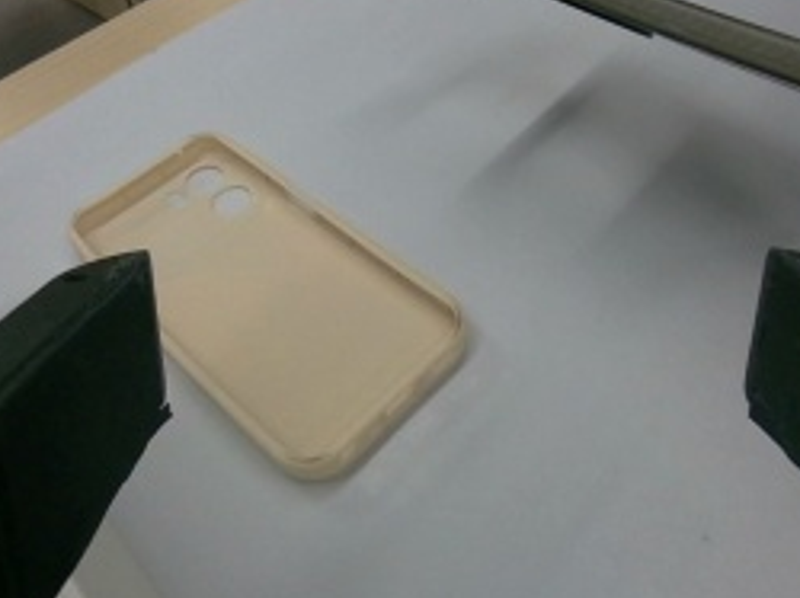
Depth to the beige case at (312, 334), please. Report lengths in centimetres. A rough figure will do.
Somewhere near 25 cm.
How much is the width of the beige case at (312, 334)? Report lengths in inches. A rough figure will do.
Maybe 3 in.
